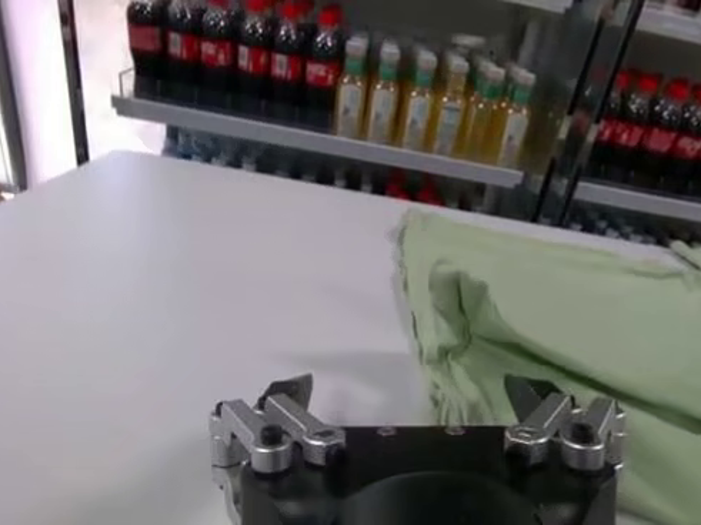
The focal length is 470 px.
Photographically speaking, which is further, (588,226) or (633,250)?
(588,226)

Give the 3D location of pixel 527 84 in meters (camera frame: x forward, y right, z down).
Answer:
(0.967, 0.372, -0.372)

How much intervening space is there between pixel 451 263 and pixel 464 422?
6.83 inches

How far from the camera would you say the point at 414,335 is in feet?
1.035

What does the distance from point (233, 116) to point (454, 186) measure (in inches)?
22.45

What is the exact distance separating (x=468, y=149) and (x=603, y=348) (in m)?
0.771

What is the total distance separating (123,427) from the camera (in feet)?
0.729

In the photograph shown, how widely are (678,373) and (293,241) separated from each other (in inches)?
12.20

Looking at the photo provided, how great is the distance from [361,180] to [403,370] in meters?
0.980

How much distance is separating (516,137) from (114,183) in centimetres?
82.1

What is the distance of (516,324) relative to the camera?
0.338 metres

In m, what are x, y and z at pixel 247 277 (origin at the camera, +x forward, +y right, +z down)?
(0.349, -0.074, 0.011)

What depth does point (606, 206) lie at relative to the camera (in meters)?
1.243

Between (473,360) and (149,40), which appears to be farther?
(149,40)

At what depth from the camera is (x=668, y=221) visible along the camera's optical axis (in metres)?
1.269

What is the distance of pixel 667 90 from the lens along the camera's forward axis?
982 millimetres

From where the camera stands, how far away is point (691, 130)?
0.980 m

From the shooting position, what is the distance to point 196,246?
1.237 feet

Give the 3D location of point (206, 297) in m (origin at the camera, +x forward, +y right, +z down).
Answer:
(0.320, -0.095, 0.023)

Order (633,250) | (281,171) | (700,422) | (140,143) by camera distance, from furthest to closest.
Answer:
(140,143), (281,171), (633,250), (700,422)

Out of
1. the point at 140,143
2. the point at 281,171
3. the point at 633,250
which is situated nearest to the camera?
the point at 633,250

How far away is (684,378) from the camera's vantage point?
1.005 feet

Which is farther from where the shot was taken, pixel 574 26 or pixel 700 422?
pixel 574 26
